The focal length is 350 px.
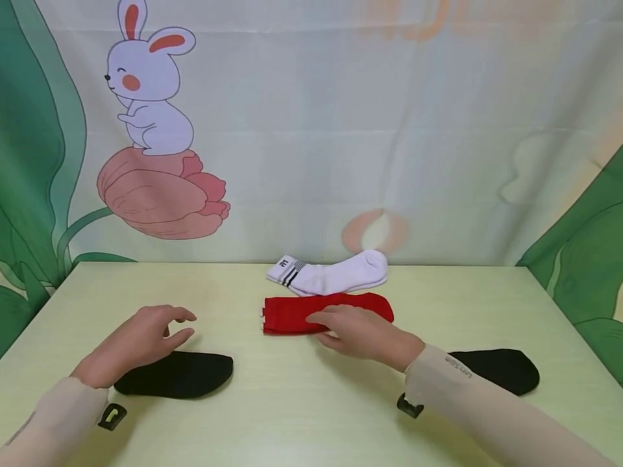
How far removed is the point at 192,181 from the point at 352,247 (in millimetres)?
365

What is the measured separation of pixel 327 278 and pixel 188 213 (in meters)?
0.308

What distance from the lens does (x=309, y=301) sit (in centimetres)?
66.5

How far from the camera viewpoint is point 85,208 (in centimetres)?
65.0

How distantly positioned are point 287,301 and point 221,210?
0.233 metres

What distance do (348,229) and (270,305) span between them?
23.7 centimetres

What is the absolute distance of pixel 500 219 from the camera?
72.0cm

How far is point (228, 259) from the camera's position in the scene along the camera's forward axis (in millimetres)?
755

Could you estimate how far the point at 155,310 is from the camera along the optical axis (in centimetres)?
48.1

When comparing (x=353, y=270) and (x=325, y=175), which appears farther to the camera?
(x=353, y=270)

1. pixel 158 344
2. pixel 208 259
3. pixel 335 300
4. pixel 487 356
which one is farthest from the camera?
pixel 208 259

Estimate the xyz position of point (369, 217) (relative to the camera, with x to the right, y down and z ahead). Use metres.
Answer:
(0.118, -0.037, 0.711)

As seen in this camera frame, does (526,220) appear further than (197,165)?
Yes

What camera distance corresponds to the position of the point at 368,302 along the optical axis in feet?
2.219

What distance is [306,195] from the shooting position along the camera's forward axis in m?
0.651

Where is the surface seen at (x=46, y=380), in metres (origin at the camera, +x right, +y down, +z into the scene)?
(-0.379, 0.235, 0.484)

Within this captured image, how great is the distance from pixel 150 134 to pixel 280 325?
0.420 m

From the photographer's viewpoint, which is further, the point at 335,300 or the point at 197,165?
the point at 335,300

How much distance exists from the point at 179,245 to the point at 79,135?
290mm

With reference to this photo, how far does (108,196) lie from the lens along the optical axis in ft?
2.066

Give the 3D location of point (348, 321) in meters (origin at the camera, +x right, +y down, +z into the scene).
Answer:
(0.051, 0.136, 0.483)

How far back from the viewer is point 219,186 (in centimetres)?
62.8

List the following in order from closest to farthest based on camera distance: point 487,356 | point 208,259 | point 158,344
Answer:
point 158,344
point 487,356
point 208,259
